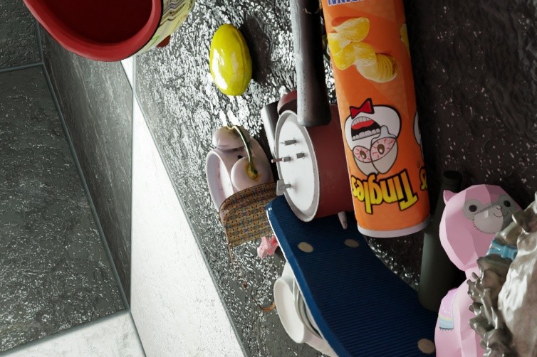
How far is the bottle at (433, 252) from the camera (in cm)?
51.7
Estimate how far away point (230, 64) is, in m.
0.81
